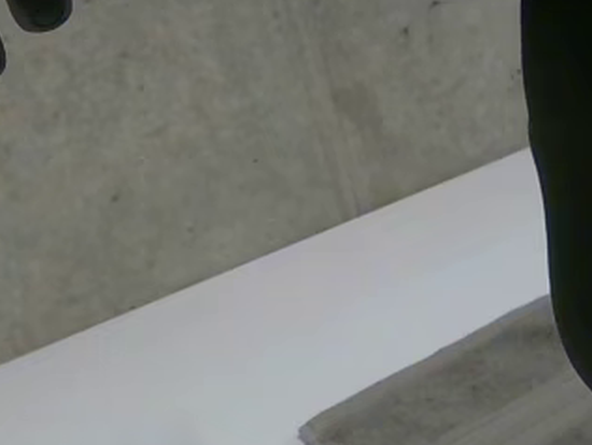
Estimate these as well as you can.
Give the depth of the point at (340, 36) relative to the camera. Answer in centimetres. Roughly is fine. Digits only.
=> 68
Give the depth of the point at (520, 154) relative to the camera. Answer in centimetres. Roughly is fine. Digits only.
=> 77
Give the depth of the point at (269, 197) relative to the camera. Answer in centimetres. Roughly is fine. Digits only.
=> 69
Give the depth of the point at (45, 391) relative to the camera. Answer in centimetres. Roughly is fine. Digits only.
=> 55
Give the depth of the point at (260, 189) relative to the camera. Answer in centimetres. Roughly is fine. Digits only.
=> 68
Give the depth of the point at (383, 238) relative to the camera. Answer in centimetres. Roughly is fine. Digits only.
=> 66
